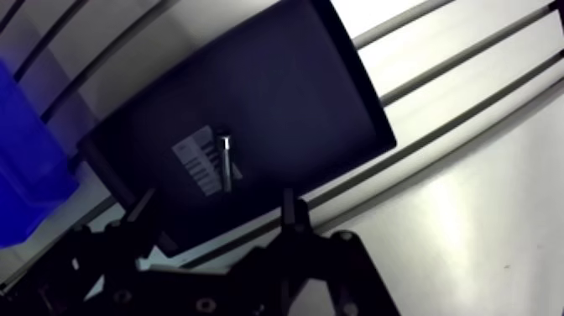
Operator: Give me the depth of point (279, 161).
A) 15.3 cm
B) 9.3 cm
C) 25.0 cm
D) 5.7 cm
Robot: C
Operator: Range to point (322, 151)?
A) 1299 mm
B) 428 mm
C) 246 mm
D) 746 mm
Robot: C
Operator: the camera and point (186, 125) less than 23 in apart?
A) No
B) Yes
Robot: B
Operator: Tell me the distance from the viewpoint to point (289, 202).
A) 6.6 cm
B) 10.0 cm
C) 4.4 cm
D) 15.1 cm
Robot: D
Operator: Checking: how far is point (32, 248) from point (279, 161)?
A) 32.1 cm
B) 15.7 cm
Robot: A
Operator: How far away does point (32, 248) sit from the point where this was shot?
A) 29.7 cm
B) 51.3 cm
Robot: A
